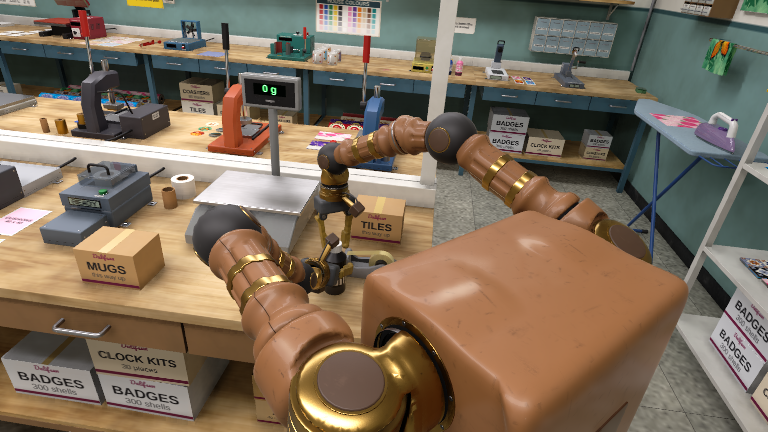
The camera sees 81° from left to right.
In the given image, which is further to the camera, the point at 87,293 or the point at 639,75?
the point at 639,75

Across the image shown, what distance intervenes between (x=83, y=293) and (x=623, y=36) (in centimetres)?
435.4

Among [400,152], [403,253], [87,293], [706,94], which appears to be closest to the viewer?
[400,152]

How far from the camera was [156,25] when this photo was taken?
14.373 feet

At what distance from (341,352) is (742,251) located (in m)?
2.284

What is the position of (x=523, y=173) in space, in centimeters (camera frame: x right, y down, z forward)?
(22.6, -6.9, 73.7)

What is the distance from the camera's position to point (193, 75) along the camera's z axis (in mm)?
4568

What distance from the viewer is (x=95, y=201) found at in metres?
1.290

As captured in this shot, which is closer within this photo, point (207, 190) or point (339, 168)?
point (339, 168)

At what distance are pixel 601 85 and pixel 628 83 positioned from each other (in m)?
0.354

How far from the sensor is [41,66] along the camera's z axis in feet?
15.495

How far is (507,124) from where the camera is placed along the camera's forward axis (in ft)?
12.571

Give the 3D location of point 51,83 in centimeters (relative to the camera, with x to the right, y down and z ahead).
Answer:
(-351.3, -140.0, 479.9)

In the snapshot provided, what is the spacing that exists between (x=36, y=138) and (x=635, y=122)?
413.8 centimetres

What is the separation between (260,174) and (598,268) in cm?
117.6

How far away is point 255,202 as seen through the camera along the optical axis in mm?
1316

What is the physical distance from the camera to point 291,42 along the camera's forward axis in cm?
392.9

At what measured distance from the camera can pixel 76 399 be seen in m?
1.495

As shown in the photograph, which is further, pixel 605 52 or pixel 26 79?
pixel 26 79

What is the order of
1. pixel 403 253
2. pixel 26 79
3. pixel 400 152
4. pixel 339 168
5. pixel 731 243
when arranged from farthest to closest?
pixel 26 79, pixel 731 243, pixel 403 253, pixel 339 168, pixel 400 152

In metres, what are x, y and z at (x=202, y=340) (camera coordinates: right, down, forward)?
(-0.435, 0.299, 1.089)

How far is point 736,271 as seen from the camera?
186.8cm

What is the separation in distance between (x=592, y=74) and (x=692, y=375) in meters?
2.832
